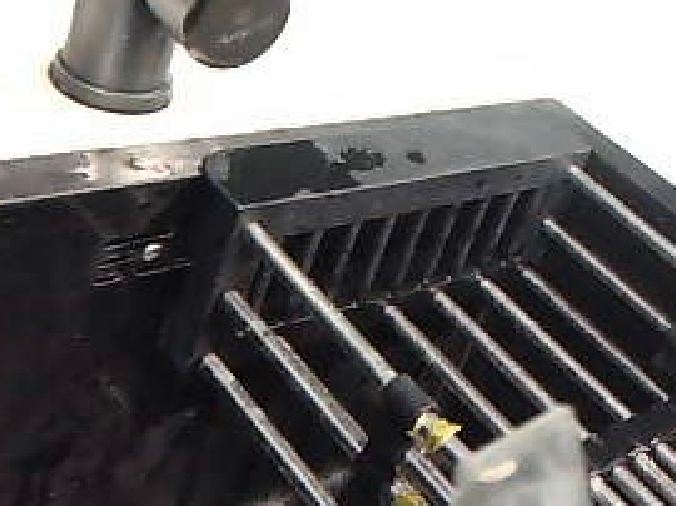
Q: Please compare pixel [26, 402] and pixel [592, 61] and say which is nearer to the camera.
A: pixel [26, 402]
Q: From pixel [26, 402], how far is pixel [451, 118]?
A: 21.8 centimetres
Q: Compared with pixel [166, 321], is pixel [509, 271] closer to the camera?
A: nope
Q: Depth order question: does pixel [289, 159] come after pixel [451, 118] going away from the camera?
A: nope
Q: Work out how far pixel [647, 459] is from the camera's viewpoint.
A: 48.1 centimetres
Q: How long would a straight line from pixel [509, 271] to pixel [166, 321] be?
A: 18.3 centimetres
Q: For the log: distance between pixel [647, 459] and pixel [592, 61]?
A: 27.8 centimetres
